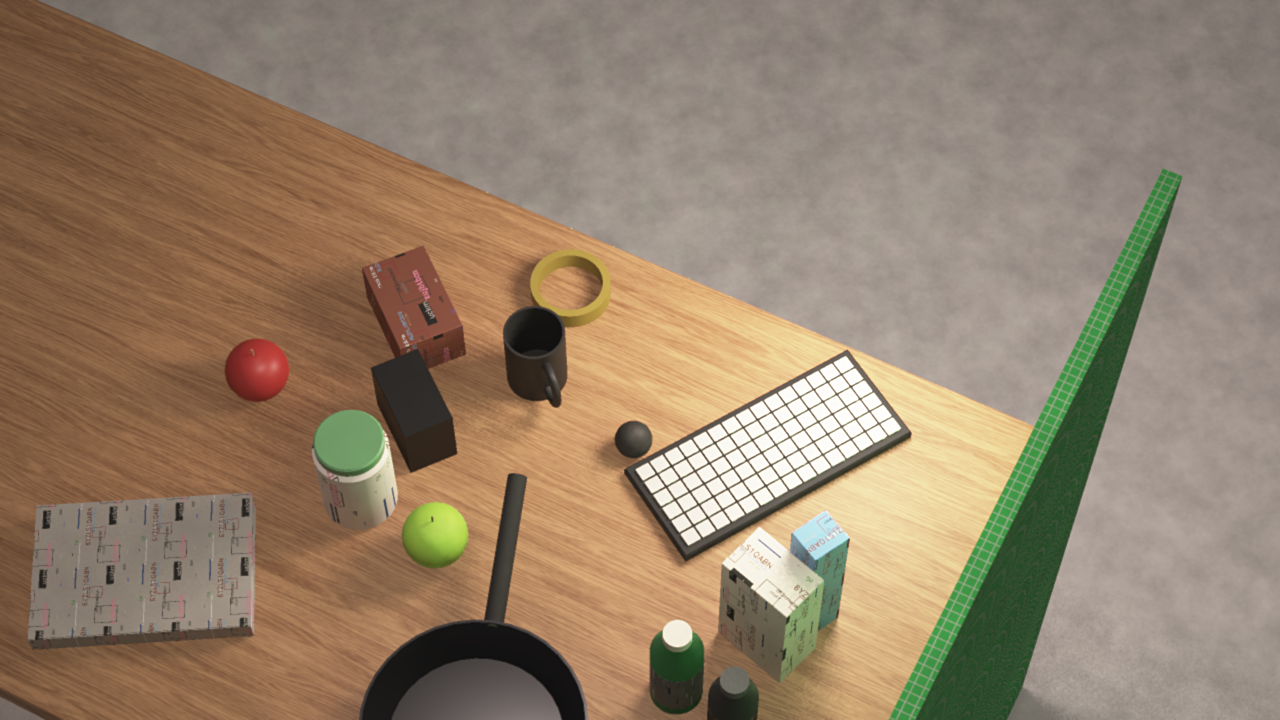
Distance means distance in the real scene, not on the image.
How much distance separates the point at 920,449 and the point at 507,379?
1.565 feet

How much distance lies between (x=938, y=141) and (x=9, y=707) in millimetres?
1622

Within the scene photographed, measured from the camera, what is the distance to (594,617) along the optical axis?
8.884ft

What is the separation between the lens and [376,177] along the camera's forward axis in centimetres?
301.3

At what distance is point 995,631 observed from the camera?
8.269 ft

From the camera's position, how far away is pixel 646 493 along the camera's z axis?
2771 mm

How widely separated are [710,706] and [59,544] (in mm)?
744

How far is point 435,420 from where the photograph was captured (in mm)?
2740

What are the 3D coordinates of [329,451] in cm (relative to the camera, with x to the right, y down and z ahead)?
(-33.1, 9.8, 266.1)

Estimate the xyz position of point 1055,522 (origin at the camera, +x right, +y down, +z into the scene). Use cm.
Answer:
(44.7, 17.5, 268.5)

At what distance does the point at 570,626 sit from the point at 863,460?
1.254 feet

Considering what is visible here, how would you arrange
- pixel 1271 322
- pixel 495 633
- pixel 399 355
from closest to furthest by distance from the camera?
pixel 495 633
pixel 399 355
pixel 1271 322

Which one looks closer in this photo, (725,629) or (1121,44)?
(725,629)

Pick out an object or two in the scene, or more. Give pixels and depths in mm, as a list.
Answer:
- bottle [733,696]: 2522 mm

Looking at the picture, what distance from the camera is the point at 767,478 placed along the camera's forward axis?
2777mm

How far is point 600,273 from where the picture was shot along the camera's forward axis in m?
2.915

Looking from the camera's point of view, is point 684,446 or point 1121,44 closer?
point 684,446

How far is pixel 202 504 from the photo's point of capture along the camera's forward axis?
9.032ft
